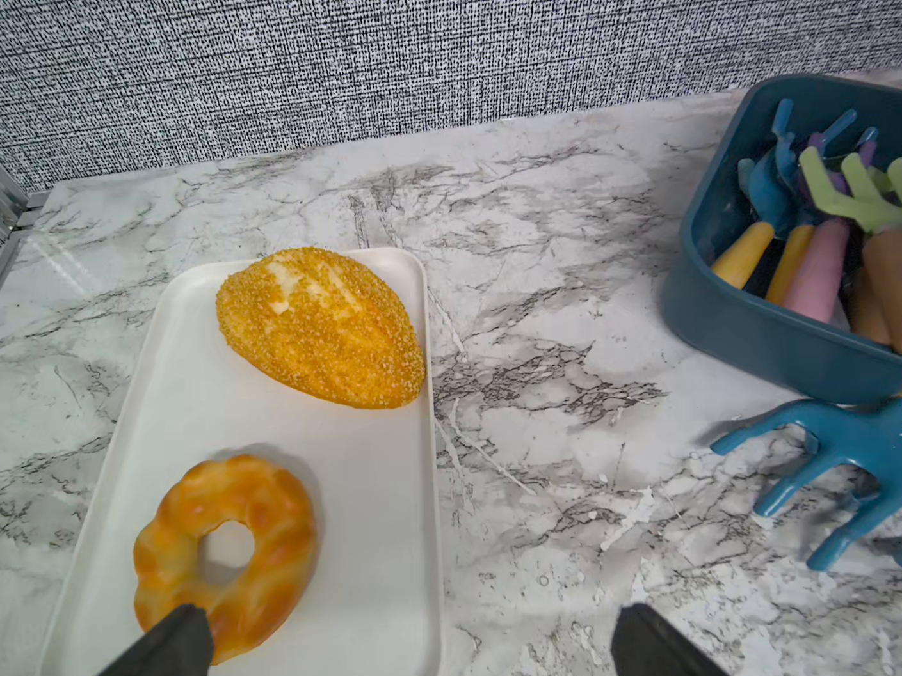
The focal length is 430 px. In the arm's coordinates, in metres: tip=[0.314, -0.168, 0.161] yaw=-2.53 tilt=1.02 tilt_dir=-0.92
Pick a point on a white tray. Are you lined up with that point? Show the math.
White tray: pixel (344, 670)
Where the gripper would land if it went straight down: (420, 644)
Gap right in the image ≈ -0.040 m
Gap up in the image ≈ -0.011 m
Image right, in the arm's axes = (cos(yaw), sin(yaw)) = (cos(-2.53), sin(-2.53)) = (-0.819, -0.574)
Image up, in the arm's axes = (-sin(yaw), cos(yaw)) = (0.574, -0.819)
Move = gap right × image right + gap up × image up = -0.040 × (-0.819, -0.574) + (-0.011) × (0.574, -0.819) = (0.026, 0.032) m
Target = tip + move = (0.314, -0.168) + (0.026, 0.032) = (0.340, -0.136) m
Distance to move = √(0.026² + 0.032²) = 0.041 m
Lined up (within 0.02 m)? 0.041 ≥ 0.02, so no
